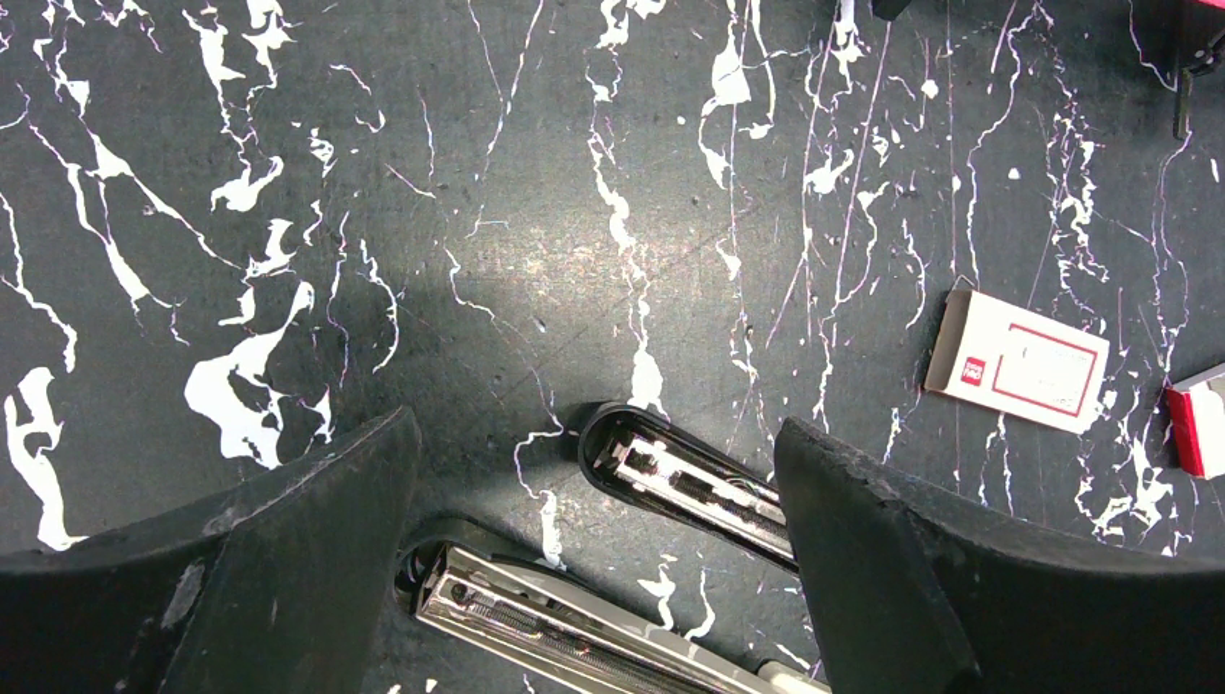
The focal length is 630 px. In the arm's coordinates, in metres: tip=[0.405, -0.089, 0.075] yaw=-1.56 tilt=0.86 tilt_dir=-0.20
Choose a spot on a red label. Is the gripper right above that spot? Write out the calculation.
Red label: pixel (971, 375)
Going straight down, the gripper lands at: (552, 400)
Gap right in the image ≈ 0.153 m
Gap up in the image ≈ 0.006 m
Image right, in the arm's axes = (cos(yaw), sin(yaw)) = (cos(-1.56), sin(-1.56)) = (0.011, -1.000)
Image up, in the arm's axes = (-sin(yaw), cos(yaw)) = (1.000, 0.011)
Move = gap right × image right + gap up × image up = 0.153 × (0.011, -1.000) + 0.006 × (1.000, 0.011) = (0.008, -0.153) m
New position = tip + move = (0.405, -0.089) + (0.008, -0.153) = (0.413, -0.242) m
Length of the move = √(0.008² + (-0.153)²) = 0.153 m
Lined up (within 0.02 m)? 0.153 ≥ 0.02, so no
